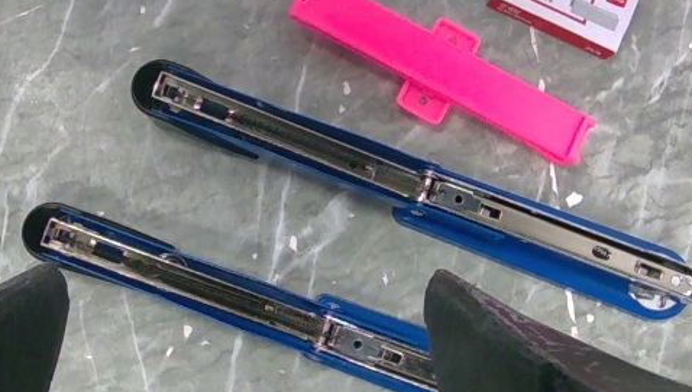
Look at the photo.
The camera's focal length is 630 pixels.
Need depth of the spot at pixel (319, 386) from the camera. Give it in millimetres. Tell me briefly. 305 millimetres.
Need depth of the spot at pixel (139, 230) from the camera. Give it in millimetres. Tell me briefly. 298 millimetres.
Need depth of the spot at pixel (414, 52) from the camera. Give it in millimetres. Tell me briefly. 307 millimetres.
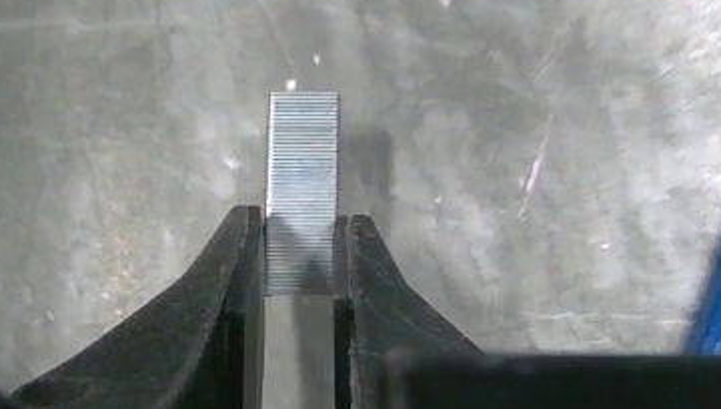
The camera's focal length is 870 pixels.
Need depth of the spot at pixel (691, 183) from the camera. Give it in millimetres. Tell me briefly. 167 millimetres.
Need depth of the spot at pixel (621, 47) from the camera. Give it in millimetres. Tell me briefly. 172 millimetres.
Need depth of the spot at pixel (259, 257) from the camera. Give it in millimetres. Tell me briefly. 132 millimetres.
